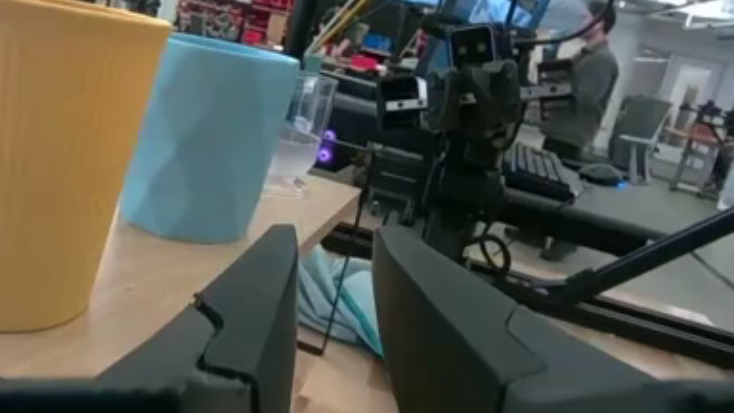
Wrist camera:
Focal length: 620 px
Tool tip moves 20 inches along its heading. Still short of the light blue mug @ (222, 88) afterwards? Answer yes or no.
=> no
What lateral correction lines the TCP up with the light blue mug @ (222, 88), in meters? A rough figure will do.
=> 0.04 meters to the left
